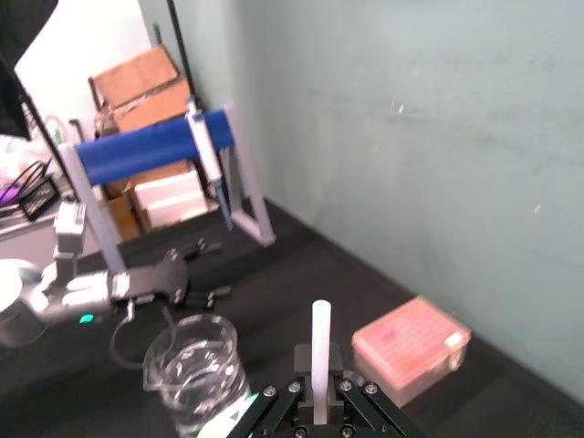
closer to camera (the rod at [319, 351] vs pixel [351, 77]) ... The rod at [319, 351]
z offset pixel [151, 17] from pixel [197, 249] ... 163.1 cm
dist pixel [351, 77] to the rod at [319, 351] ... 87.1 cm
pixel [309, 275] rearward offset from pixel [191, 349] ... 23.1 cm
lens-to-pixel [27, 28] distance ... 101.5 cm
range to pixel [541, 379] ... 41.5 cm
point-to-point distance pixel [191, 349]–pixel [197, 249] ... 15.3 cm
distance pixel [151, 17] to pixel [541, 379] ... 252.6 cm
